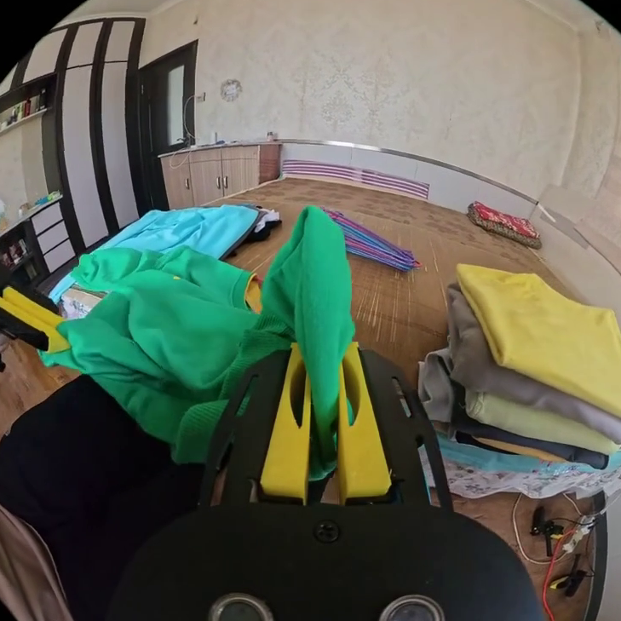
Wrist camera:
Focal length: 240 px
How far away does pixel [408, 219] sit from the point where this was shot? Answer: The depth is 1464 mm.
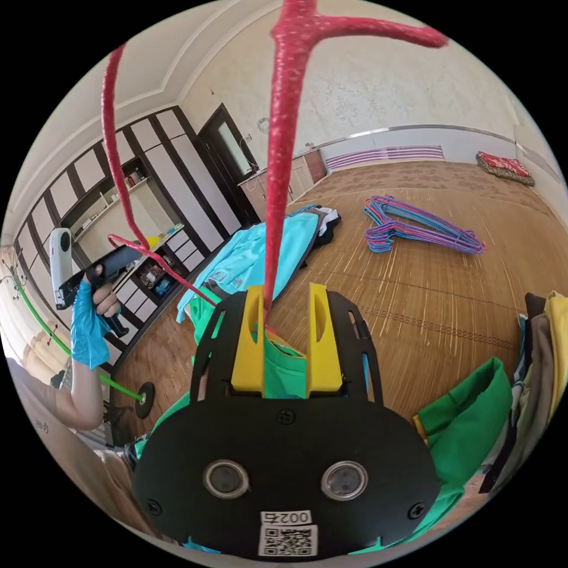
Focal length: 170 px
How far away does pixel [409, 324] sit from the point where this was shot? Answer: The depth is 303 mm.
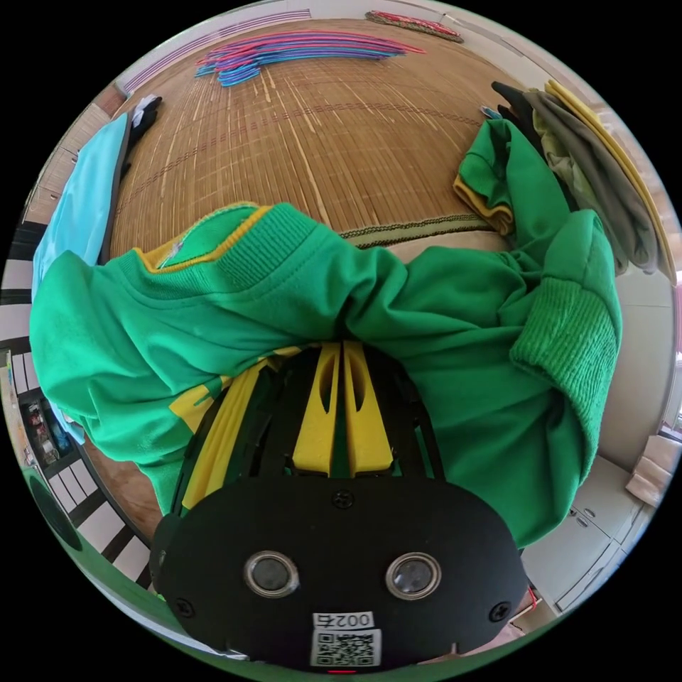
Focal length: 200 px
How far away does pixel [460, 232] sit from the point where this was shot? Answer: The depth is 169 mm.
